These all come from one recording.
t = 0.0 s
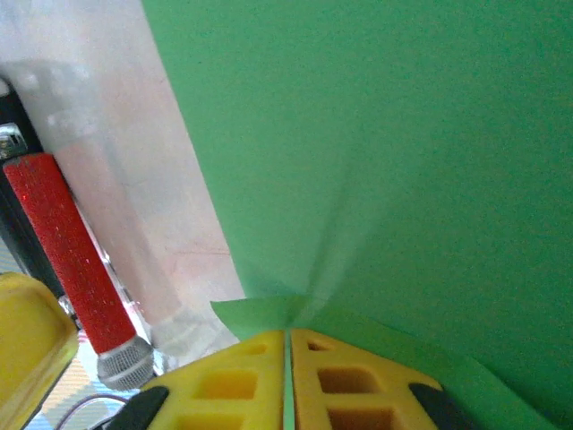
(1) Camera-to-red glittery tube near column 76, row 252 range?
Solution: 0.309 m
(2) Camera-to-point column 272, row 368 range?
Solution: 0.069 m
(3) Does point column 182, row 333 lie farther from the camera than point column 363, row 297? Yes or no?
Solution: yes
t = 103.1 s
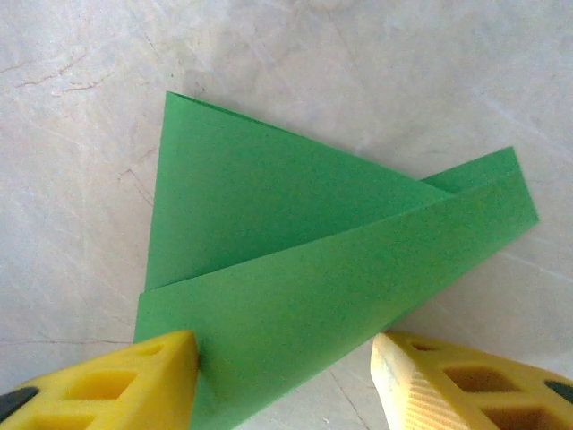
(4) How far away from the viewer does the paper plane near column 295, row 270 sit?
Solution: 0.083 m
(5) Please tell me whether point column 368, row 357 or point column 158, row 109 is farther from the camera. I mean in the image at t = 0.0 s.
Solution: point column 158, row 109
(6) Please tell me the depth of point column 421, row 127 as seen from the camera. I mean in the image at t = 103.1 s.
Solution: 0.070 m
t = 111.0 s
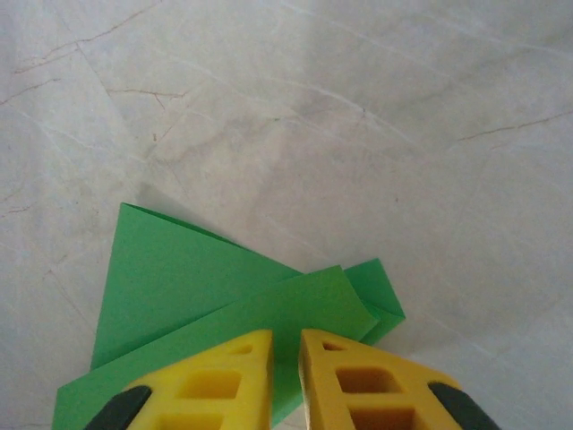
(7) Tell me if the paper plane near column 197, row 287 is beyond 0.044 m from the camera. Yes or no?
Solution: yes
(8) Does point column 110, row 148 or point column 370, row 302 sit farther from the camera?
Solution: point column 110, row 148
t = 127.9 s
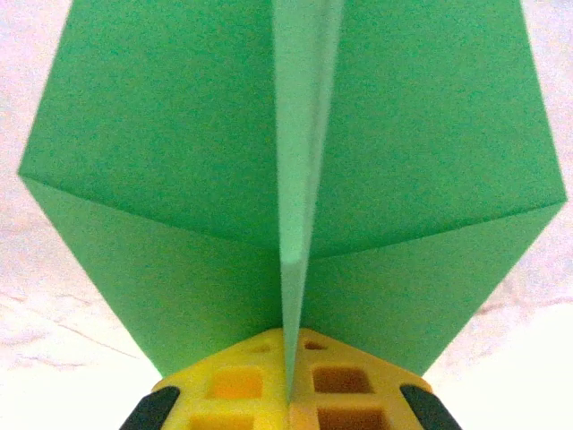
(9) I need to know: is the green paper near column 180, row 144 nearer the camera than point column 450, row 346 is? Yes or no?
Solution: yes
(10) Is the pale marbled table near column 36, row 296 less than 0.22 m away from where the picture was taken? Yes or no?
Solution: yes
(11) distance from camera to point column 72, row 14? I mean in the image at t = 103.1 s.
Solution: 0.086 m
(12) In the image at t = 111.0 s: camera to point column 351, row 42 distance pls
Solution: 0.078 m
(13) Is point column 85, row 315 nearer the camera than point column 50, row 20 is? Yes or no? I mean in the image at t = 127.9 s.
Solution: no
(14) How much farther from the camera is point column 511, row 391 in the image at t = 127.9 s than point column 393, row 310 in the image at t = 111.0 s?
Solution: 0.027 m
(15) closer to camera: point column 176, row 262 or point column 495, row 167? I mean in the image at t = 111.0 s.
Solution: point column 495, row 167
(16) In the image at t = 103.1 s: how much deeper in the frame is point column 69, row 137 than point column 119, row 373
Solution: 0.029 m
